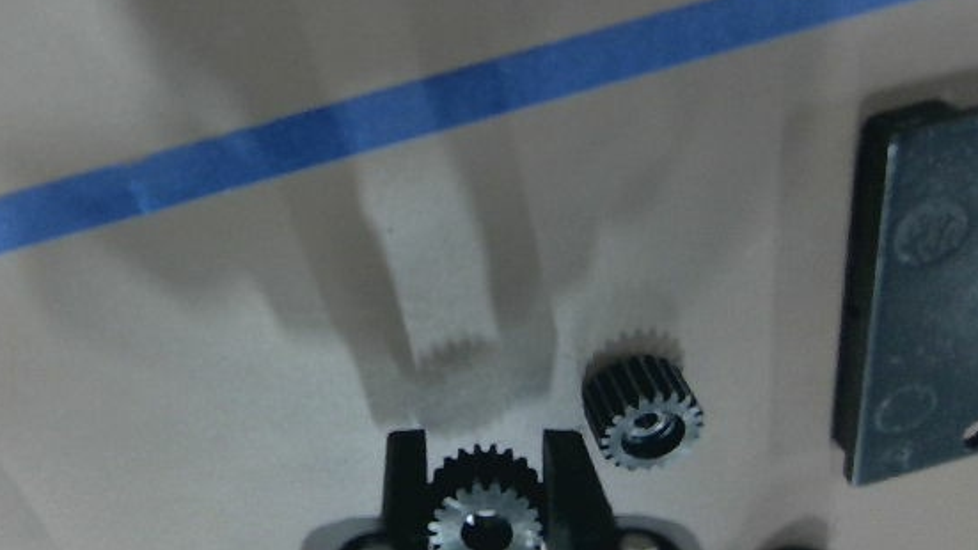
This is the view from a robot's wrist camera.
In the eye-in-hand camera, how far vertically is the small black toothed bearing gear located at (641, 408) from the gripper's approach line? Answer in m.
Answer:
up by 0.015 meters
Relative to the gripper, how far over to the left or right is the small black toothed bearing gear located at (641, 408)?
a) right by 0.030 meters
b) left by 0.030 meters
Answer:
a
